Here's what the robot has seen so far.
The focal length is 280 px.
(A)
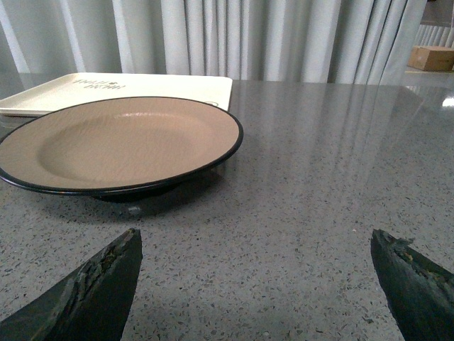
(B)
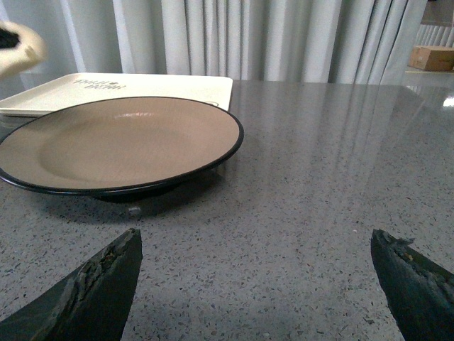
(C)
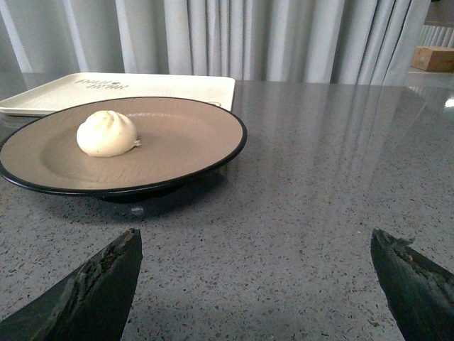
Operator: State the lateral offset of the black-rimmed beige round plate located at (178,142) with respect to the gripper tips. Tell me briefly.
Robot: Estimate: 0.063 metres left.
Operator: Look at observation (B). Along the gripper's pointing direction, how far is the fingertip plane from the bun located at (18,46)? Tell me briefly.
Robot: Approximately 0.228 metres.
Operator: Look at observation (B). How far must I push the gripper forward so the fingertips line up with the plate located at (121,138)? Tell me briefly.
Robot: Estimated 0.226 metres.
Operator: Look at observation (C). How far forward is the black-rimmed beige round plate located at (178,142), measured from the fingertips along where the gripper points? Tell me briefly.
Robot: I'd say 0.215 metres.
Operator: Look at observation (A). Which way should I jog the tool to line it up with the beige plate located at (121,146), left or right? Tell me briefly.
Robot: Left, no doubt.
